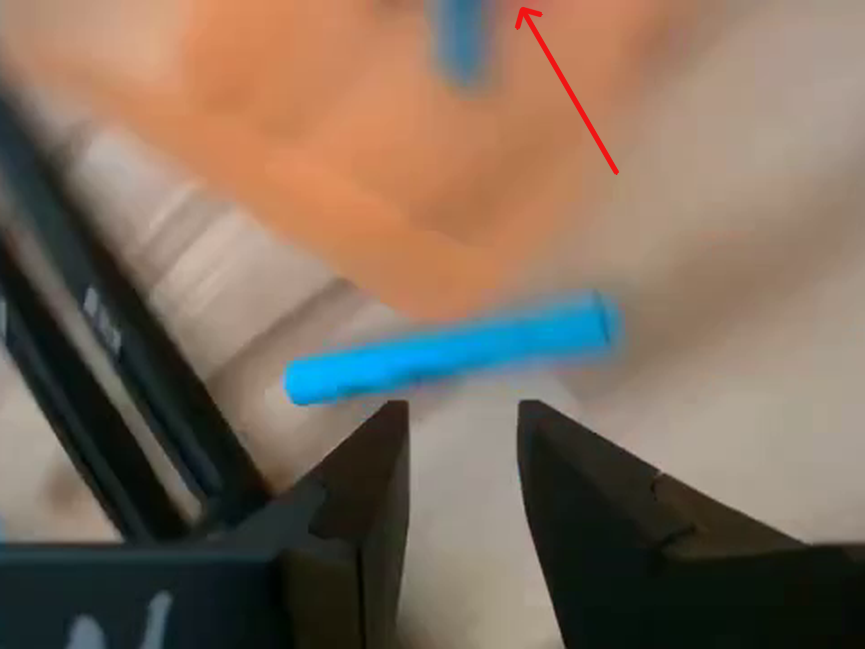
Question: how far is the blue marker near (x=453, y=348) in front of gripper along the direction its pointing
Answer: ~9.0 centimeters

